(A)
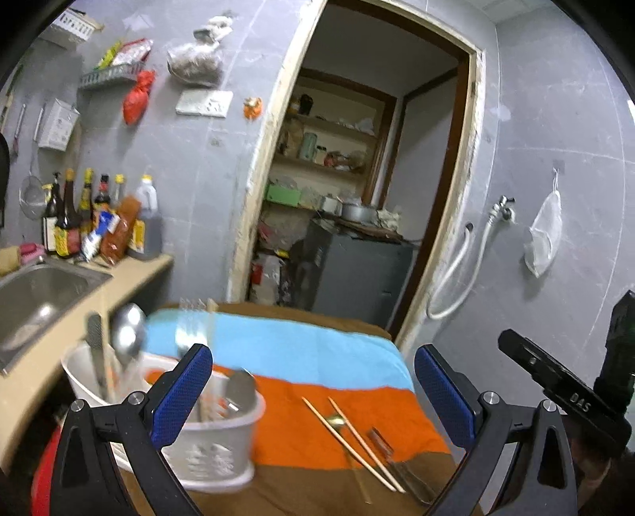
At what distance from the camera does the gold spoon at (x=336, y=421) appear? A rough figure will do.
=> 302 millimetres
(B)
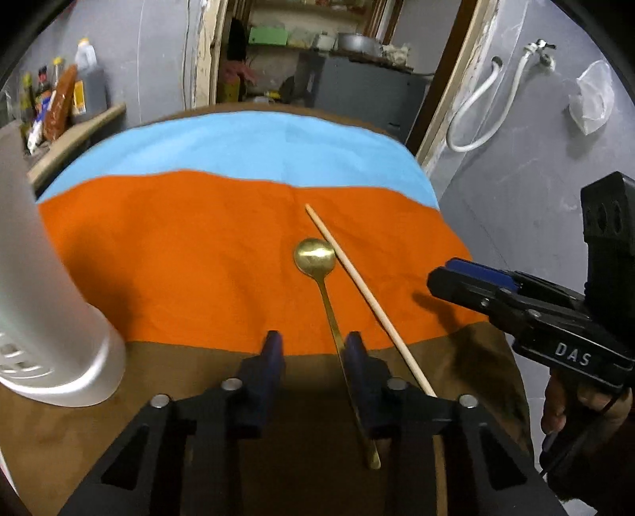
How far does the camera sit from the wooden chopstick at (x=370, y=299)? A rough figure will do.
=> 151 millimetres
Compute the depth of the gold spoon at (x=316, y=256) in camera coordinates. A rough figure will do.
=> 160 millimetres
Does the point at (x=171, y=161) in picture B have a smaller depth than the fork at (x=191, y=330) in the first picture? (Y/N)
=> Y
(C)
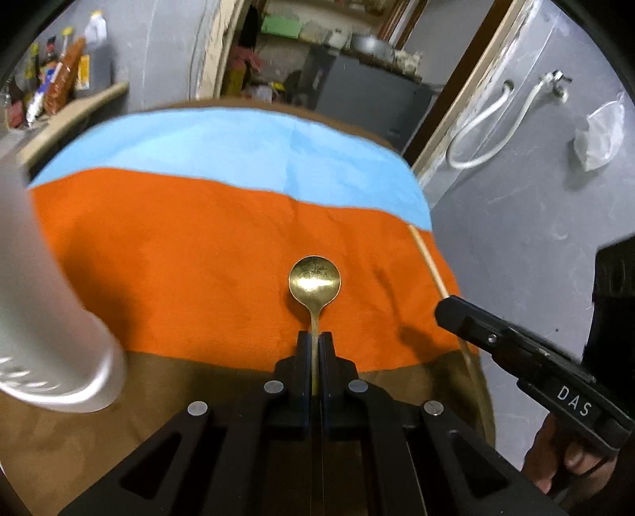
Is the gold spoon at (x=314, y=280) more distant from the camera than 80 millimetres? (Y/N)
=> Y
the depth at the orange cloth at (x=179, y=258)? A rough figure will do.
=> 145 millimetres
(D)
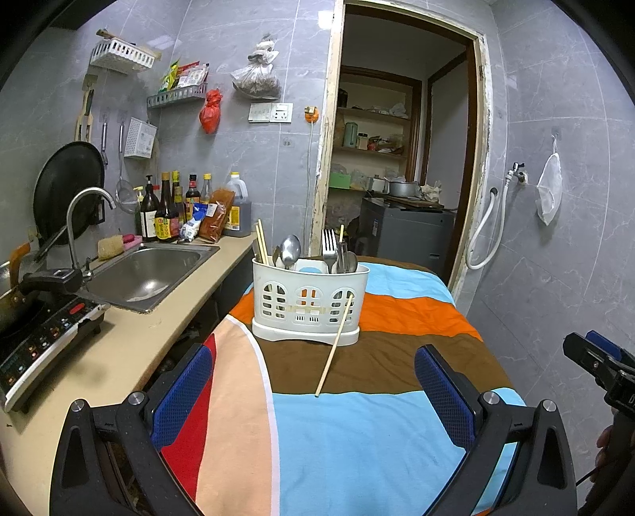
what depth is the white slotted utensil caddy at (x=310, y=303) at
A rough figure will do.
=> 374 millimetres
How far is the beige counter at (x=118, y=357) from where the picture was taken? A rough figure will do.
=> 288 millimetres
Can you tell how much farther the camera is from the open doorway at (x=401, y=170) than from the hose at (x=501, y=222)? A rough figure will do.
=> 1288 millimetres
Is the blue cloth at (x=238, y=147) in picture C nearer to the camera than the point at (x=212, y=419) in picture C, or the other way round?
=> The point at (x=212, y=419) in picture C
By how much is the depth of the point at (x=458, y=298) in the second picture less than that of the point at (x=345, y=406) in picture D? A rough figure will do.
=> 160 millimetres
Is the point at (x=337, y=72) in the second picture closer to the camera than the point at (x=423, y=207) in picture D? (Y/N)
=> Y
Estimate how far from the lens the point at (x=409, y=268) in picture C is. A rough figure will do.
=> 219 millimetres
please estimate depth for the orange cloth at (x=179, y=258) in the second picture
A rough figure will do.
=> 142 millimetres
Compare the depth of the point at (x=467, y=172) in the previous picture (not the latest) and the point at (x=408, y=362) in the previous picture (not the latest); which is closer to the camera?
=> The point at (x=408, y=362) in the previous picture (not the latest)
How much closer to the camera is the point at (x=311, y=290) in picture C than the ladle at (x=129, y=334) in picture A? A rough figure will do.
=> 36 millimetres
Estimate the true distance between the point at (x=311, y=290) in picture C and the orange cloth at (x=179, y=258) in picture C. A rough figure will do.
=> 91 millimetres
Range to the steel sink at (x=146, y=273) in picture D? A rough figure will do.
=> 751 millimetres
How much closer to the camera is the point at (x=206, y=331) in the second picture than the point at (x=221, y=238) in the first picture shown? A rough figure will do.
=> 606 millimetres
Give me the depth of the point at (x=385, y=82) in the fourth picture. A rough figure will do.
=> 1670 millimetres
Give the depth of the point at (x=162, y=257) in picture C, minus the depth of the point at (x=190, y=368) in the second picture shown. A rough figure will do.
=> 34 millimetres
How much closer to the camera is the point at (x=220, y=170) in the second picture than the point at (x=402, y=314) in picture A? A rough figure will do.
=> 830 millimetres
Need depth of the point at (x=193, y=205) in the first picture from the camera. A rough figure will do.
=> 672 millimetres
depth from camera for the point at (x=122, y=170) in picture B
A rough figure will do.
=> 171 millimetres
